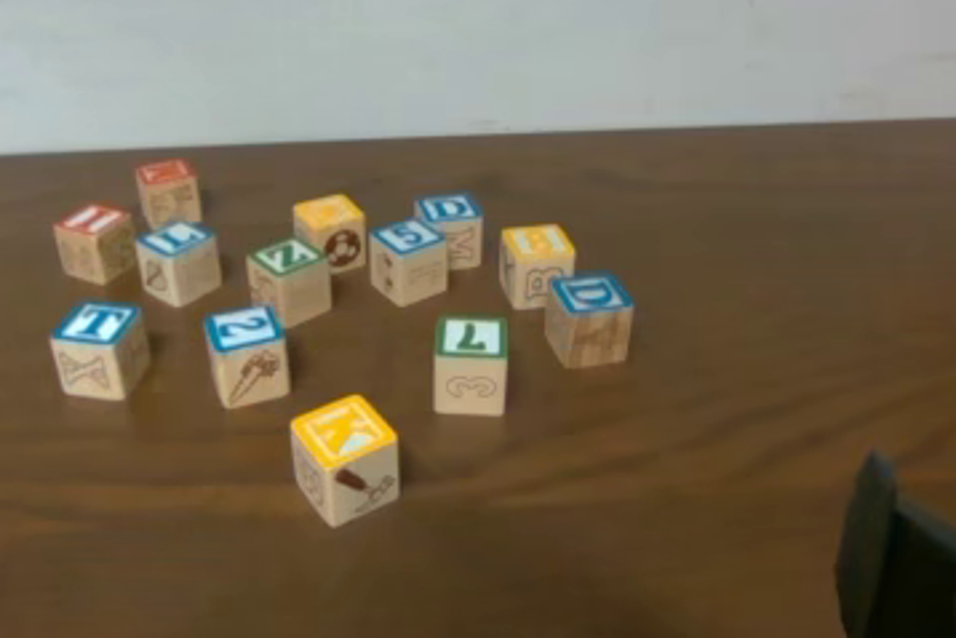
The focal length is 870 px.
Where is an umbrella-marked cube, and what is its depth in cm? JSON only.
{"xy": [591, 310], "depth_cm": 37.8}
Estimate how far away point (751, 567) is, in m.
0.29
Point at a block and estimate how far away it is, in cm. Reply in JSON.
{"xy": [340, 436], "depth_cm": 30.8}
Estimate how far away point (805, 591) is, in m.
0.28
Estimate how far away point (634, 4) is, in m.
0.59
